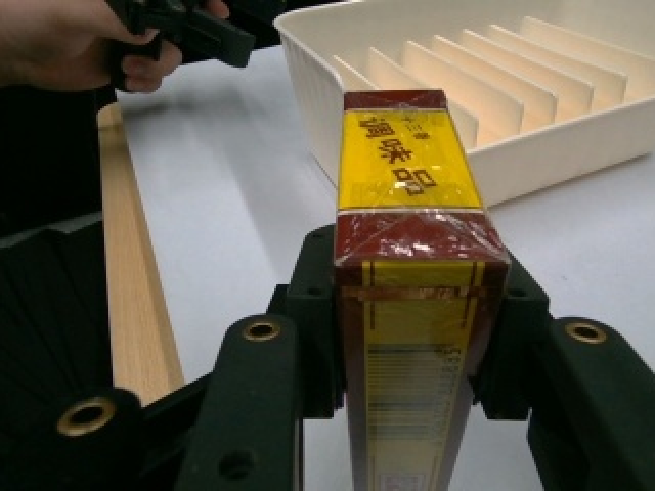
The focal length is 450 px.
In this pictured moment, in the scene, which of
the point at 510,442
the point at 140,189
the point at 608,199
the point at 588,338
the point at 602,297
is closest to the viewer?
the point at 588,338

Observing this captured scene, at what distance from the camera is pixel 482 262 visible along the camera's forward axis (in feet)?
0.213

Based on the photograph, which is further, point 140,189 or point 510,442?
point 140,189

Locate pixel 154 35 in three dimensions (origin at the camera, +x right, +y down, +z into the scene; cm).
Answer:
(-12.0, -14.6, 31.7)

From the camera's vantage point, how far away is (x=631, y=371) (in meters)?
0.058

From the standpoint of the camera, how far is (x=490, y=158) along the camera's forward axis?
0.217 meters

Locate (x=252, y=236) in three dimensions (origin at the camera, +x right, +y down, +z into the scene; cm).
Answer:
(-4.3, -0.5, 26.2)

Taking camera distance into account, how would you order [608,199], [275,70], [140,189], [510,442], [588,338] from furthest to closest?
[275,70] → [140,189] → [608,199] → [510,442] → [588,338]

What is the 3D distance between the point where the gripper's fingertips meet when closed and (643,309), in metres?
0.151

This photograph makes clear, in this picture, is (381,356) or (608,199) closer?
(381,356)

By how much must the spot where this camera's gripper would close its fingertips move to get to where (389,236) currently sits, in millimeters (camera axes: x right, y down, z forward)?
(-7, -8, -41)

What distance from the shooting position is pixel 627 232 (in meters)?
0.229

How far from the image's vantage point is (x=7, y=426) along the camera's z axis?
27.1cm

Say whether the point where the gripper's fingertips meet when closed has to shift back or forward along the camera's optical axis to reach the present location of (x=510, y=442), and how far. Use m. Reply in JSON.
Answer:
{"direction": "forward", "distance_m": 0.045}

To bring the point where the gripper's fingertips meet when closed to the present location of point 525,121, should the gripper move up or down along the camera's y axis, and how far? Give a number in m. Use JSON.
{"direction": "up", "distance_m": 0.077}

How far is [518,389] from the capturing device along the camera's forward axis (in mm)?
78

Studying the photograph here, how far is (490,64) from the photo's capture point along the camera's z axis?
262 mm

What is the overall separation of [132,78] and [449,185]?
34.7cm

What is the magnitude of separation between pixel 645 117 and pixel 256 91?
31.5 centimetres

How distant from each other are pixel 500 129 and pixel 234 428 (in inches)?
8.87

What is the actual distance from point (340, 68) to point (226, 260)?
0.144m

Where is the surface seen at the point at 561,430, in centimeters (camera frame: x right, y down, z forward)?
(3.4, 2.7, 6.3)

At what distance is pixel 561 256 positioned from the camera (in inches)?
8.71

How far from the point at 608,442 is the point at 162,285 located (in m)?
0.225

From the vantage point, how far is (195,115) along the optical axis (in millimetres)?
394

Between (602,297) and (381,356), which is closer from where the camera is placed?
(381,356)

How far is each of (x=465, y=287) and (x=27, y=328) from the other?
0.346m
